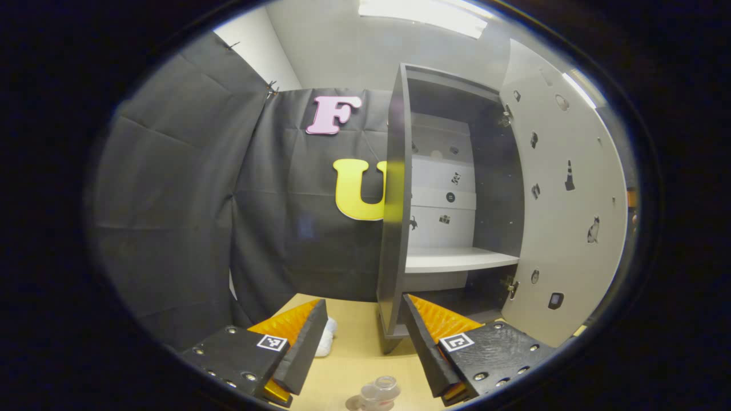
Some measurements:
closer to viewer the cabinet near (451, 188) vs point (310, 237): The cabinet near (451, 188)
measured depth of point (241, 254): 30.5 inches
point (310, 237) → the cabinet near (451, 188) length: 26.3 inches
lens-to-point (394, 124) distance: 20.7 inches
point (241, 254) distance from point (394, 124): 38.6 inches
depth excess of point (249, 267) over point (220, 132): 6.0 inches
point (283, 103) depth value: 37.1 inches
